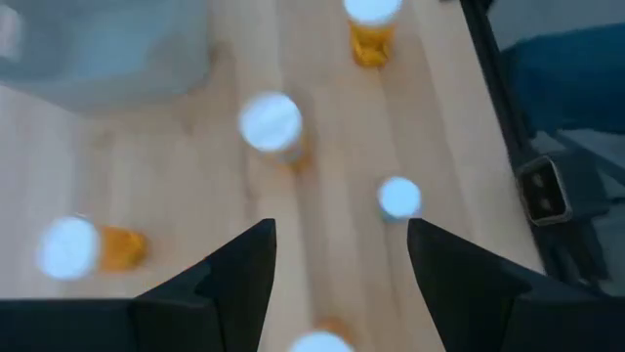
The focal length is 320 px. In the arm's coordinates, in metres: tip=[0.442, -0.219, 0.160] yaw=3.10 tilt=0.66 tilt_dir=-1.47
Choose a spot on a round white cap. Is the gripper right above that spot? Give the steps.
Round white cap: at (68, 255)
Going straight down, the gripper lands at: (350, 260)
Gap right in the image ≈ -0.205 m
Gap up in the image ≈ 0.001 m
Image right, in the arm's axes = (cos(yaw), sin(yaw)) = (cos(3.10), sin(3.10)) = (-0.999, 0.042)
Image up, in the arm's axes = (-sin(yaw), cos(yaw)) = (-0.042, -0.999)
Move = gap right × image right + gap up × image up = -0.205 × (-0.999, 0.042) + 0.001 × (-0.042, -0.999) = (0.205, -0.010) m
New position = tip + move = (0.442, -0.219) + (0.205, -0.010) = (0.647, -0.229) m
Length of the move = √(0.205² + (-0.010)²) = 0.205 m
Lined up (within 0.02 m)? 0.205 ≥ 0.02, so no
